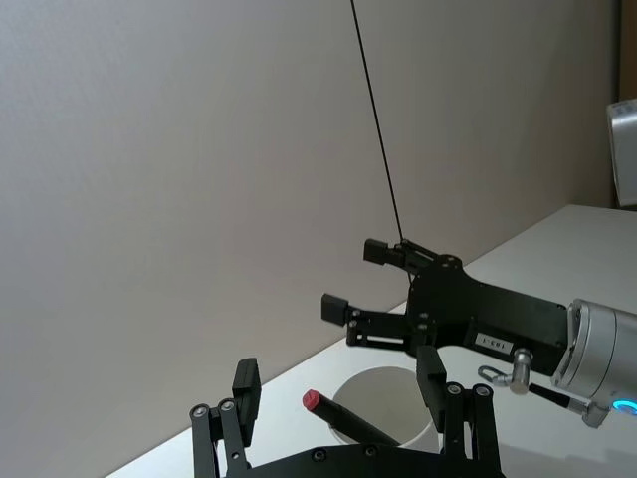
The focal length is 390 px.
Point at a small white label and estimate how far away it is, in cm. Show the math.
Location: (495, 342)
Opposite edges: (476, 337), (510, 349)
Apparent span = sqrt((510 - 476)^2 + (349 - 337)^2) = 36 px
Real span ≈ 1.8 cm
Depth = focal length * real span / apparent span = 390 * 1.8 / 36 = 19.5 cm
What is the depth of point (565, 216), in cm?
77.3
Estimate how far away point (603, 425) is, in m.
0.363
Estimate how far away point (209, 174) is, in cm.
44.0
